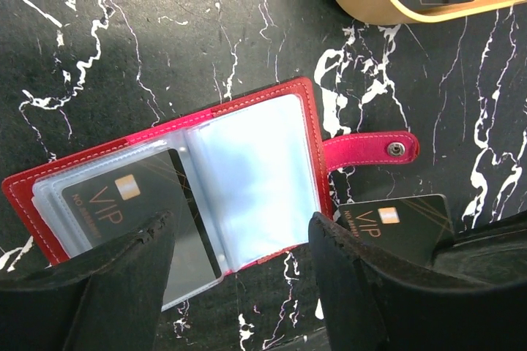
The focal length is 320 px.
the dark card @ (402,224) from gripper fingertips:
9 cm
